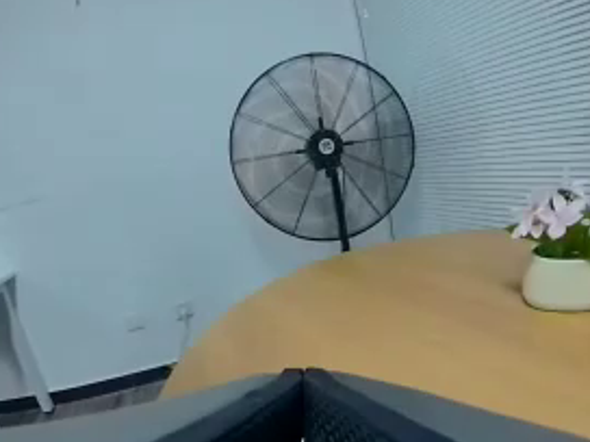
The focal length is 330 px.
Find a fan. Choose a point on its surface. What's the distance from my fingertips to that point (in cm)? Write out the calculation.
Where the fingertips would meet: pixel (282, 361), depth ≈ 10.7 cm
Fan: pixel (319, 133), depth ≈ 135.0 cm
Forward = object depth − fingertip depth = 135.0 − 10.7 = 124.3 cm
Right of the fingertips ≈ 8.0 cm
Down from the fingertips ≈ -36.8 cm
Distance = √(forward² + right² + down²) = √(124.3² + 8.0² + (-36.8)²) = 129.9 cm
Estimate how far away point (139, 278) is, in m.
1.533
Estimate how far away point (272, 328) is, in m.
0.523
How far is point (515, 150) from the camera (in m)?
0.939
